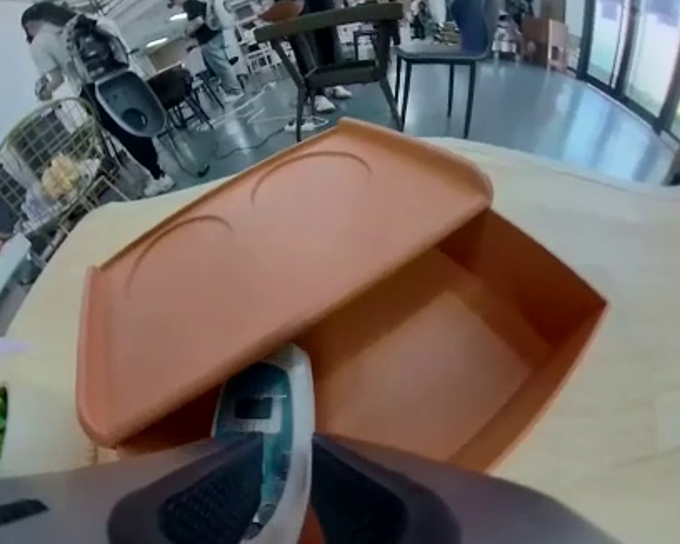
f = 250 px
The surface at (x=435, y=184) has a depth from the camera of 15.0 centimeters.
The surface at (x=352, y=187) has a depth from the camera of 15.7 centimeters.
The surface at (x=350, y=209) has a depth from the camera of 14.2 centimeters.
The surface at (x=497, y=227) has a depth from the camera of 14.9 centimeters.
The surface at (x=70, y=247) has a depth from the camera of 34.0 centimeters.
The surface at (x=464, y=316) has a depth from the camera of 17.4 centimeters.
The segment joining the surface at (x=70, y=247) and the surface at (x=352, y=187) has a length of 58.0 centimeters.
From the lens, the surface at (x=490, y=142) is about 125.1 centimeters away.
